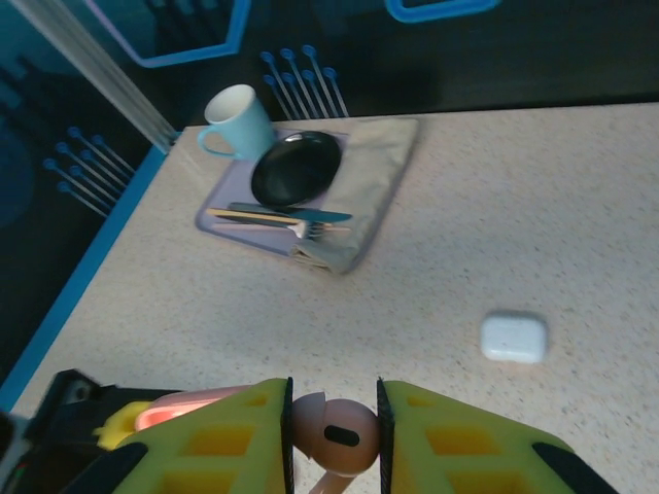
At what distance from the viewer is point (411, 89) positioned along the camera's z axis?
0.583 metres

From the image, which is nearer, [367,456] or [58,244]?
[367,456]

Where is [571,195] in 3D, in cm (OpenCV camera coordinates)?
(27.6, -6.4, 45.7)

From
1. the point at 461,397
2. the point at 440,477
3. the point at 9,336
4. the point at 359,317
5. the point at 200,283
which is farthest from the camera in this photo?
the point at 9,336

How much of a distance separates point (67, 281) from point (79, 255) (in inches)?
2.01

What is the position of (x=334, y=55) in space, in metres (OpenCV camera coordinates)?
(0.005, -0.281, 0.574)

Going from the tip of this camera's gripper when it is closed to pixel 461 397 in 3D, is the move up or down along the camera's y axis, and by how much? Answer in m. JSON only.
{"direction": "down", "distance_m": 0.108}

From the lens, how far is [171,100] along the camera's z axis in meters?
0.779

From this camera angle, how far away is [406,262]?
489mm

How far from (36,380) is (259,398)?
27.91 inches

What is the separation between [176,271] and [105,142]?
340 millimetres

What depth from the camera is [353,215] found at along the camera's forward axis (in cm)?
53.1

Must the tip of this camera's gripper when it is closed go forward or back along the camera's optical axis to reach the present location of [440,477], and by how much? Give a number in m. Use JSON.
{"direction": "back", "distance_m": 0.039}

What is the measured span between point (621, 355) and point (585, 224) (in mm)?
144

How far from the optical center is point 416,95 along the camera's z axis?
0.589m

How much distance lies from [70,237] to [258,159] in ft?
1.246

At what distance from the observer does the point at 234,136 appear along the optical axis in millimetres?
623

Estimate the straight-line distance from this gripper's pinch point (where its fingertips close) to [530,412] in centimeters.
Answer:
34.4

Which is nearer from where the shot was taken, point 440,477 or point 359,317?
point 440,477

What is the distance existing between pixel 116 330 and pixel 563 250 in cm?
61.0

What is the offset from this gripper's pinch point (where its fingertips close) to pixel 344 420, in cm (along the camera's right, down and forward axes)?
(0.1, 0.1, -0.8)

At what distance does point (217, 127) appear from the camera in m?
0.610

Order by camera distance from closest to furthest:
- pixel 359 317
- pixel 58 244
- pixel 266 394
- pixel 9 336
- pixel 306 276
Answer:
pixel 266 394 < pixel 359 317 < pixel 306 276 < pixel 9 336 < pixel 58 244

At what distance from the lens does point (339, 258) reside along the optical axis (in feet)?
1.568

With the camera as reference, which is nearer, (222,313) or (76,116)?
(222,313)

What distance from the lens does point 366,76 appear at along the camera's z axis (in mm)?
589

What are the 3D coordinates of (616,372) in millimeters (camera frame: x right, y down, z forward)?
(255, 108, 356)
